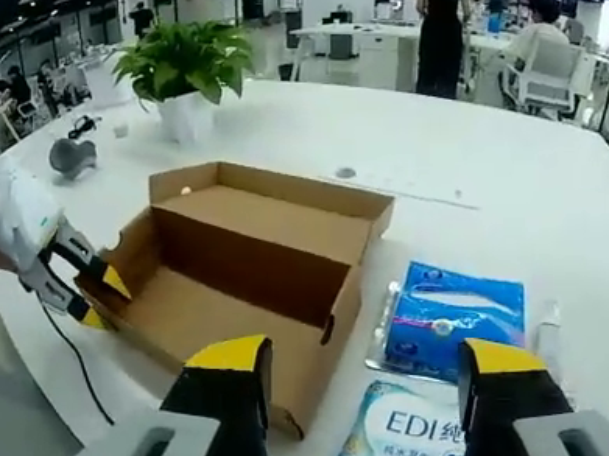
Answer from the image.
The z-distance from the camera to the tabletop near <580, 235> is 404 mm.
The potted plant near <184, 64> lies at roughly 652 mm from the camera.
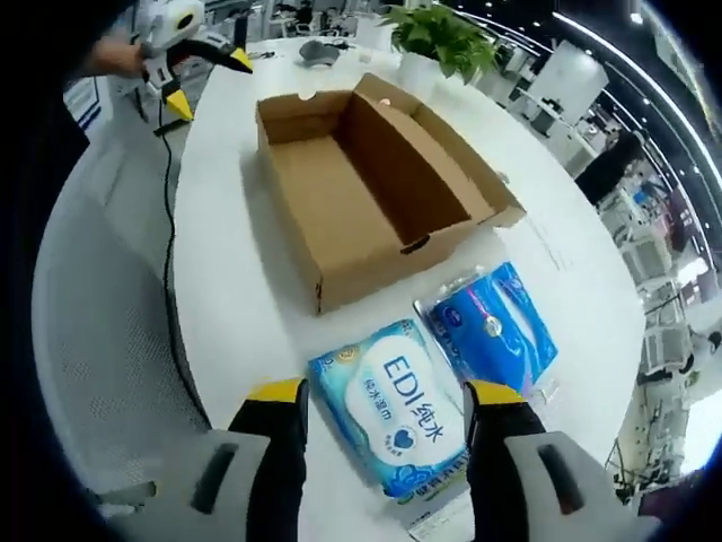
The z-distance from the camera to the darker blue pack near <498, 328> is 197 mm.
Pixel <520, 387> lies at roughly 181 mm from the camera.
